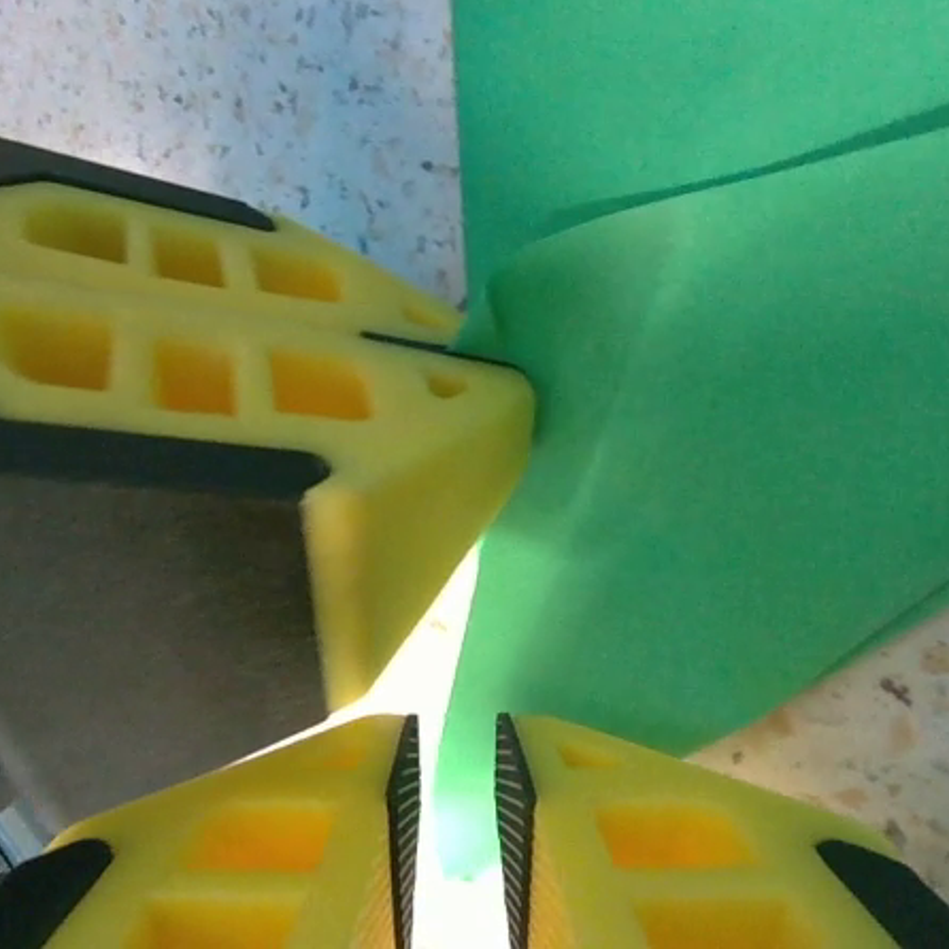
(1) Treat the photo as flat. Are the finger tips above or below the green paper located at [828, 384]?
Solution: Below.
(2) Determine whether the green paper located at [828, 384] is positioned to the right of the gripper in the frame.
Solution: Yes.
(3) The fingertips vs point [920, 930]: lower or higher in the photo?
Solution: Higher.
